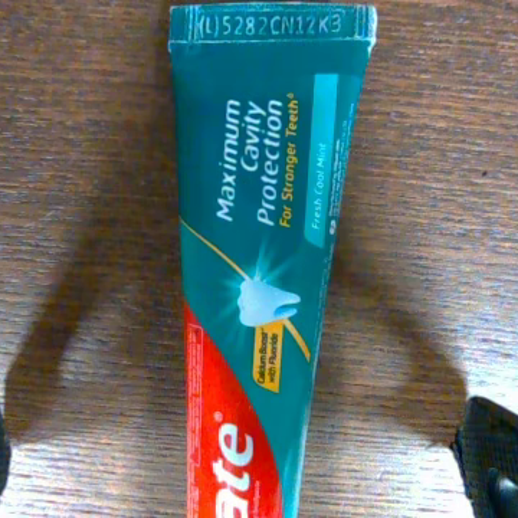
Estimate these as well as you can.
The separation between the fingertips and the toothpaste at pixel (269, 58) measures 70 millimeters.
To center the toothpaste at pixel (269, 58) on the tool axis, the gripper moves 6 millimeters right and 68 millimeters up.
